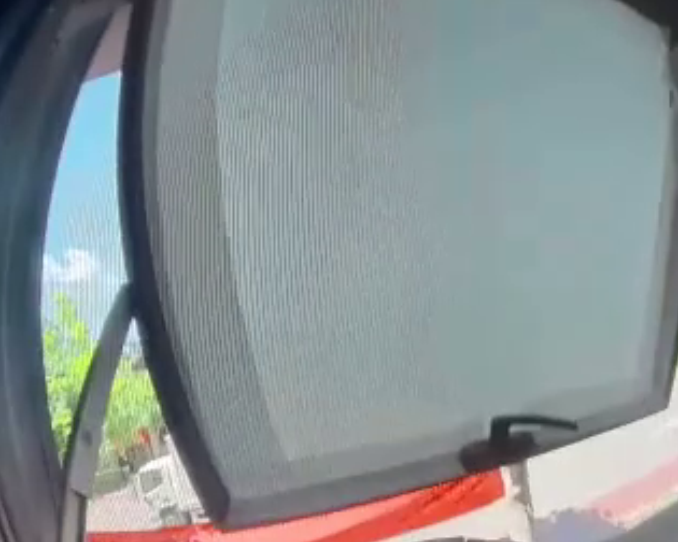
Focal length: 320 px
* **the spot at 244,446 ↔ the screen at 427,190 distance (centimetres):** 37.8
